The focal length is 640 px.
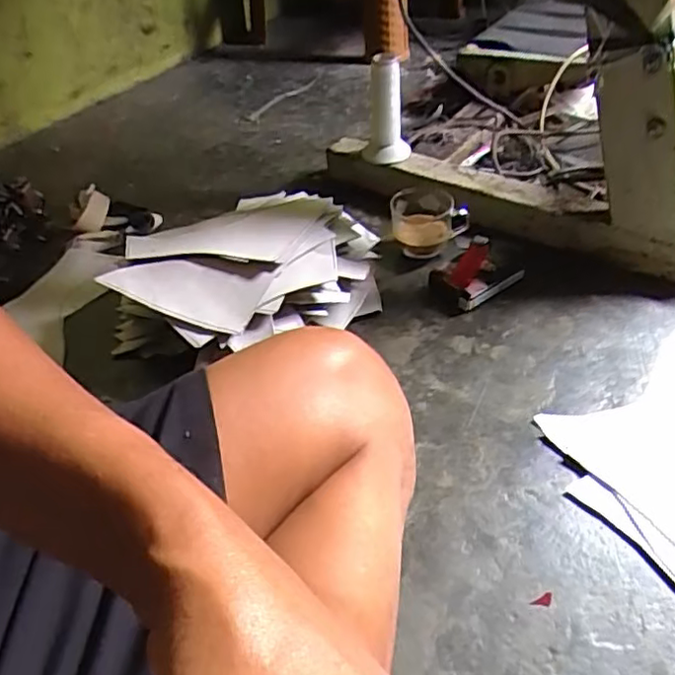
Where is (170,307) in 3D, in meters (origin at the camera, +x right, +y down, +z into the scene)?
(-0.157, -0.028, 0.602)

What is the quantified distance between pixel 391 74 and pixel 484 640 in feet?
2.074

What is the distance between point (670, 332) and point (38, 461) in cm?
62.4

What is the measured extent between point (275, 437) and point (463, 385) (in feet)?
0.954

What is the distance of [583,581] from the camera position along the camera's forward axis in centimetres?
47.3

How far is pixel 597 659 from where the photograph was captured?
43.5cm

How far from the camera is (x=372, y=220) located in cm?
83.7

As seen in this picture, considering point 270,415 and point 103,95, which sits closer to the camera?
point 270,415

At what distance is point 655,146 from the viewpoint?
25.26 inches

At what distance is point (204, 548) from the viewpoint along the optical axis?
20.0cm

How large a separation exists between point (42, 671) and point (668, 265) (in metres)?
0.683

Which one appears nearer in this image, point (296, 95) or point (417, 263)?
point (417, 263)

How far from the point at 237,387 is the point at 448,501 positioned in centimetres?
22.7

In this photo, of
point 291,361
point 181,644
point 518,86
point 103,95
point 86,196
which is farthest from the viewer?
point 103,95

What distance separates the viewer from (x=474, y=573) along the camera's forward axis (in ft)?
1.583

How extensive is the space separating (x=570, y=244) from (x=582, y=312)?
10.4 centimetres

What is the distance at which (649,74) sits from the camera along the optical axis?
1.974 feet

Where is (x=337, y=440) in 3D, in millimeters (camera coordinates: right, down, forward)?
(0, 63, 391)

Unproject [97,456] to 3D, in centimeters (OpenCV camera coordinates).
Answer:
(-8.4, 4.2, 22.5)

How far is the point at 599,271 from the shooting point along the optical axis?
28.62 inches

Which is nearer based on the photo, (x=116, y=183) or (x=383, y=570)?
(x=383, y=570)

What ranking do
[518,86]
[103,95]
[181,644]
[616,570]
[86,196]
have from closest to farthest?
[181,644] → [616,570] → [86,196] → [518,86] → [103,95]

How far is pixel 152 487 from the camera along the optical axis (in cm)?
21.4
